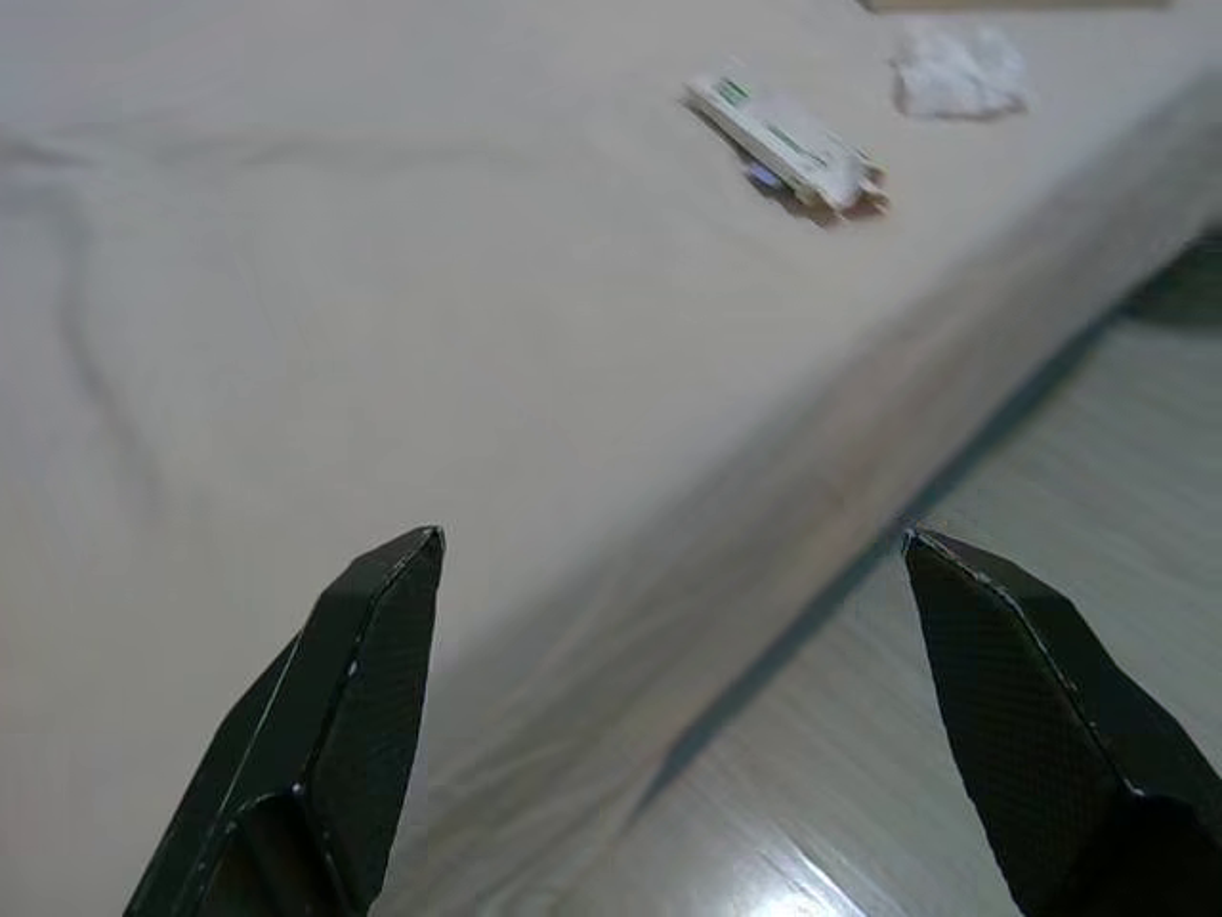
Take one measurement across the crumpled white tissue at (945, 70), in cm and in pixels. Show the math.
True span ≈ 7.9 cm
Edges: (894, 70), (1024, 70)
Apparent span = 1024 - 894 = 130 px
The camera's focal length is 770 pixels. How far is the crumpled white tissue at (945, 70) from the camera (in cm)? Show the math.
Distance = focal length * true span / apparent span = 770 * 7.9 / 130 = 46.8 cm
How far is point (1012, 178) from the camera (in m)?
0.42
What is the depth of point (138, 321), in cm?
32.3
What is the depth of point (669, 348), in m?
0.33
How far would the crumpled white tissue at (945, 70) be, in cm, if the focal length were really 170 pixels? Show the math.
Distance = focal length * true span / apparent span = 170 * 7.9 / 130 = 10.3 cm
